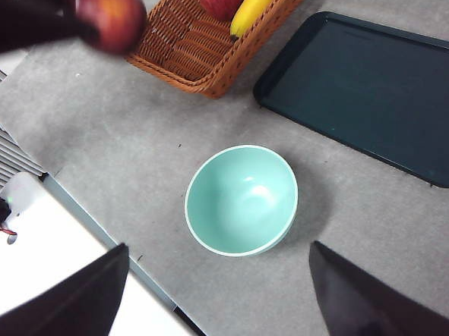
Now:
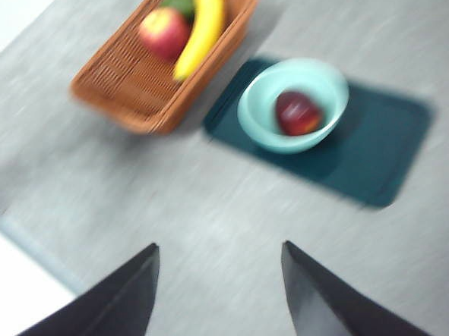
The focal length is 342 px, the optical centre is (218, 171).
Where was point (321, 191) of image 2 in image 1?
[384, 165]
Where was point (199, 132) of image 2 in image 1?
[249, 98]
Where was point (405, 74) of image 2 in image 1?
out of view
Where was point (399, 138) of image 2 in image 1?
out of view
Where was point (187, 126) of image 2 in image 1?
[237, 91]
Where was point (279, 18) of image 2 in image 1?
out of view
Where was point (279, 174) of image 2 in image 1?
[336, 145]
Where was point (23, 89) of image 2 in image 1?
[80, 55]
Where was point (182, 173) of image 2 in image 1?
[229, 140]
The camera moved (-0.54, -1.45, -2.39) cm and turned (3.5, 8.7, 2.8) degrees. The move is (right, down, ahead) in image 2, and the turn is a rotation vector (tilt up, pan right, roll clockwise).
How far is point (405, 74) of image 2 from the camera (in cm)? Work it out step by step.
In image 1: out of view, so can't triangulate
Estimated depth ≈ 45.4 cm
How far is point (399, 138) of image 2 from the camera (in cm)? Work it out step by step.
In image 1: out of view, so can't triangulate
Estimated depth ≈ 41.1 cm
